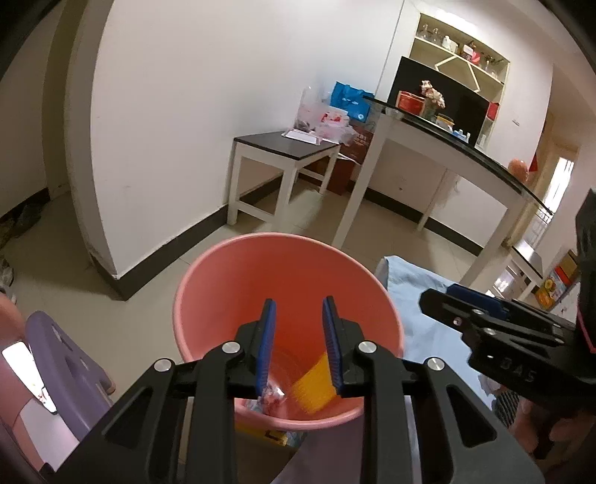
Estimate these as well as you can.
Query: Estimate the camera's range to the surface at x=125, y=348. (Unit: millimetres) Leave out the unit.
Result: 506
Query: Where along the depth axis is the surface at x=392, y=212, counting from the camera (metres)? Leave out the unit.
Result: 1.869
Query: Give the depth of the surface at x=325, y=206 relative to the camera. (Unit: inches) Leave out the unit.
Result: 62.9
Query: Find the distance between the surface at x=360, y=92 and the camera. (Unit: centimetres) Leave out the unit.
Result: 143.0
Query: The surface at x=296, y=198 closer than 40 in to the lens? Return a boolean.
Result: False
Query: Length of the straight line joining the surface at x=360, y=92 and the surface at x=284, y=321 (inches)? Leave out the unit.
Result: 69.1
